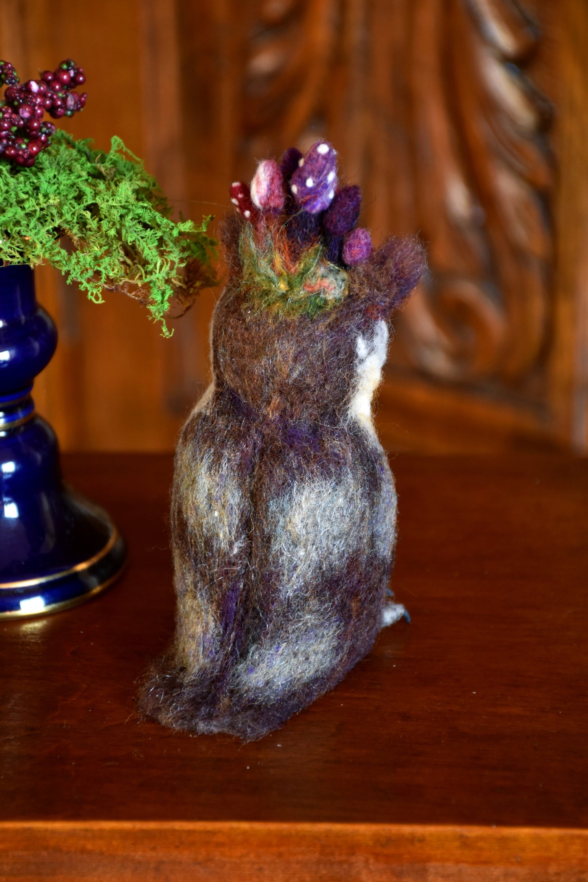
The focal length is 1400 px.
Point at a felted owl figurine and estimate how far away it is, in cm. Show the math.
Position in the image: (285, 463)
Edge pixels: (250, 736), (329, 145)
Size in pixels = √((329 - 250)² + (736 - 145)²) = 596 px
Real size ≈ 20.0 cm
Depth = focal length × real size / size in pixels = 1400 × 20.0 / 596 = 47.0 cm
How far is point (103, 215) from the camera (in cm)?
49.6
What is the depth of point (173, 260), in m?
0.503
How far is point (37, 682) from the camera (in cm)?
50.3
